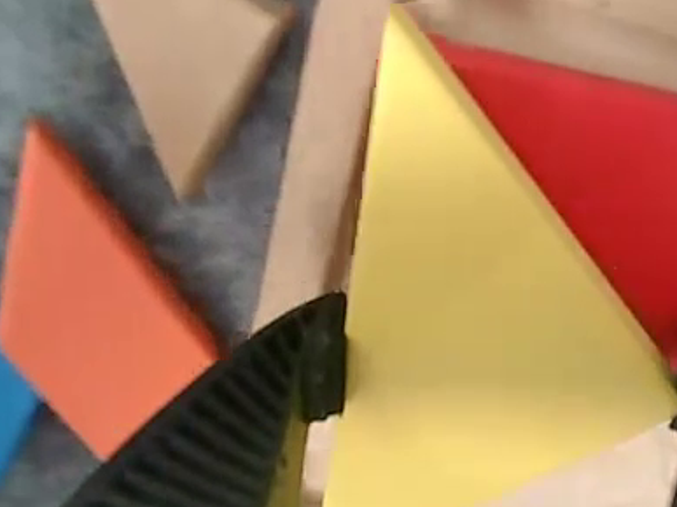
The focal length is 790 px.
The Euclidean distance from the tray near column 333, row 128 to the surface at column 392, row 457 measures 5.1 cm.
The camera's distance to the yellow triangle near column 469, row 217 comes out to 10.3 cm.
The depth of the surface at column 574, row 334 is 10.9 cm.
